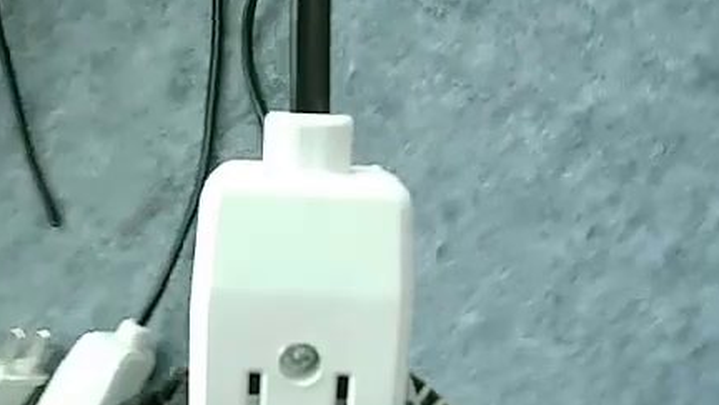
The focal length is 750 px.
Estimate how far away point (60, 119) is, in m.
0.284
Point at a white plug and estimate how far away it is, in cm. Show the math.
Position in the image: (303, 254)
Opposite edges: (192, 308), (410, 320)
Size in pixels = sqrt((410 - 192)**2 + (320 - 308)**2) = 218 px
Real size ~ 3.1 cm
Distance = focal length * real size / size in pixels = 750 * 3.1 / 218 = 10.7 cm
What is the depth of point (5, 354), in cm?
27.0
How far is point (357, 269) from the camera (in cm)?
10.6
